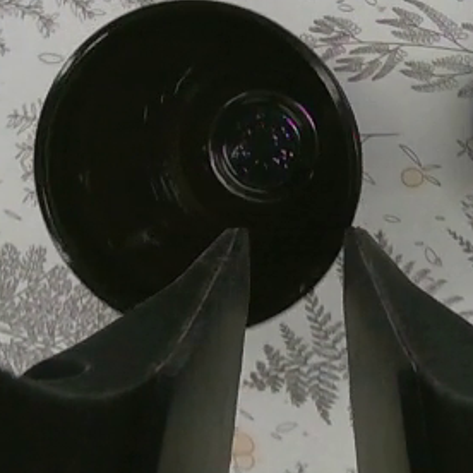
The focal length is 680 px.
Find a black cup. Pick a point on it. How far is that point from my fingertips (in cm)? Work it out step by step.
Where the fingertips would meet: pixel (294, 246), depth ≈ 14.9 cm
Black cup: pixel (194, 122), depth ≈ 24.5 cm
Forward = object depth − fingertip depth = 24.5 − 14.9 = 9.6 cm
Right of the fingertips ≈ -3.7 cm
Down from the fingertips ≈ -3.3 cm
Distance = √(forward² + right² + down²) = √(9.6² + (-3.7)² + (-3.3)²) = 10.8 cm
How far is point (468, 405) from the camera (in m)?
0.043
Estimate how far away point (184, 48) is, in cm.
20.8
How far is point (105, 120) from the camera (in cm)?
20.0
